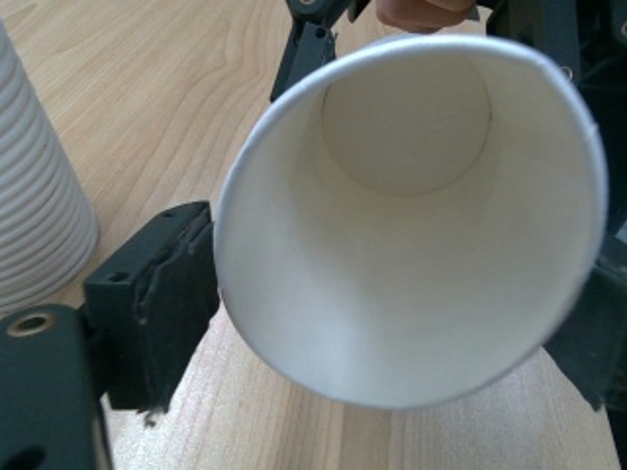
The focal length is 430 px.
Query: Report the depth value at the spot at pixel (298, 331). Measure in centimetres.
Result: approx. 9.0 cm
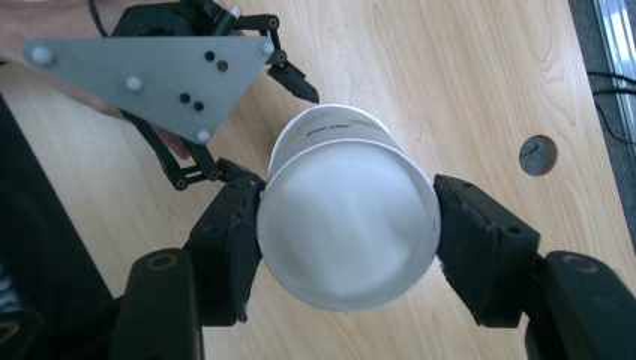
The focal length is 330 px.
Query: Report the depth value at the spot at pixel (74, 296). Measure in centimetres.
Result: approx. 39.9 cm
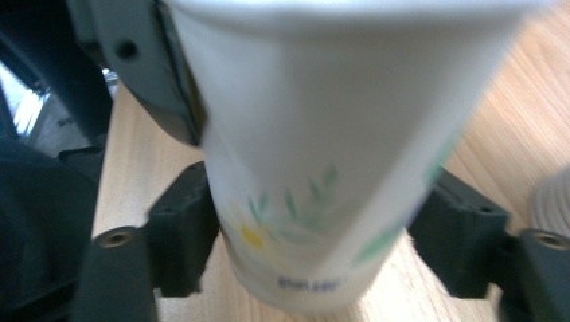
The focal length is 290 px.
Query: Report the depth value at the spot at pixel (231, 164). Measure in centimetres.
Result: approx. 6.3 cm
